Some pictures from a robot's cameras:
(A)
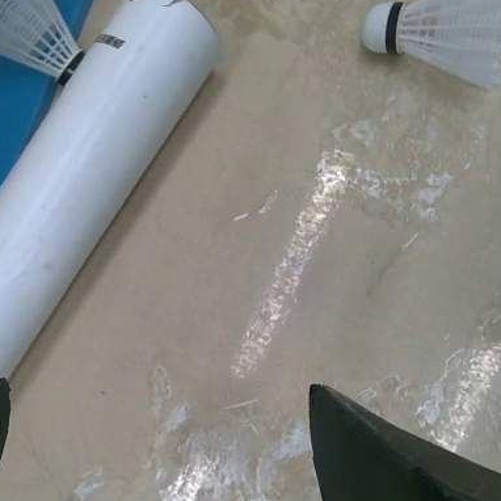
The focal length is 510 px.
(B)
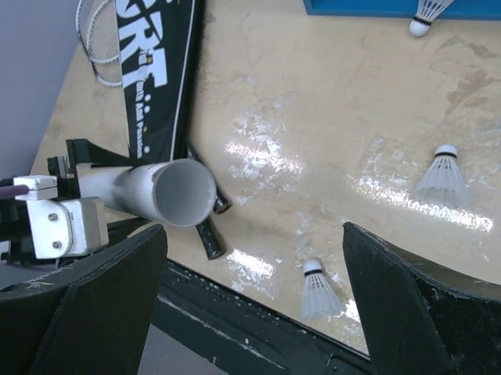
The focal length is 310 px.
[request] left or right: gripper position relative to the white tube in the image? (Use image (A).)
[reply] Right
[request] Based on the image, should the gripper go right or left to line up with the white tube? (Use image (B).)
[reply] Left
